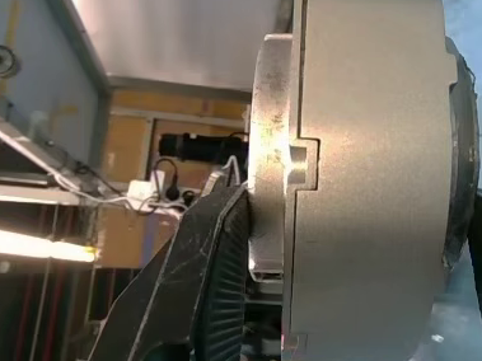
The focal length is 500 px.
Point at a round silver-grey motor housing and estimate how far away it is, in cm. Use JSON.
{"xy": [365, 158], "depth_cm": 8.4}
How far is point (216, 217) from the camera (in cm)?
8.3
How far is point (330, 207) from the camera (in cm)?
8.4
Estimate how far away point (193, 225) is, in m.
0.081
